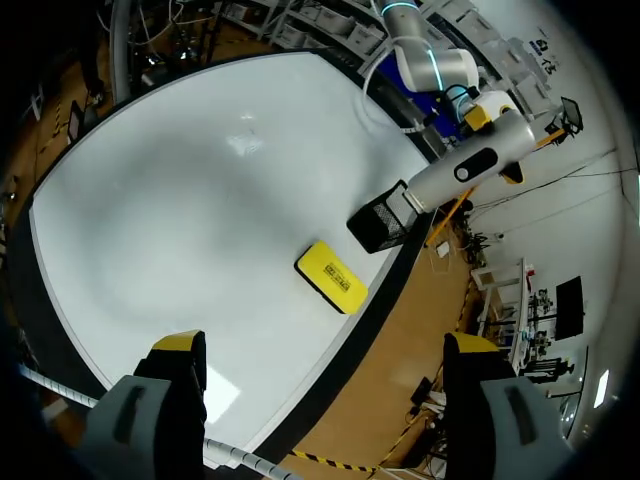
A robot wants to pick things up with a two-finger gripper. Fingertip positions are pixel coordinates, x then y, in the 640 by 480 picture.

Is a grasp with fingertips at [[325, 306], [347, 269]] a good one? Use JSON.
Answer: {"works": true}

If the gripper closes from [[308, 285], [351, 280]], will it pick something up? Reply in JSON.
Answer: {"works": false, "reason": "too_narrow"}

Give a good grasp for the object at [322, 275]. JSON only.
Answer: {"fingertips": [[311, 301], [342, 258]]}

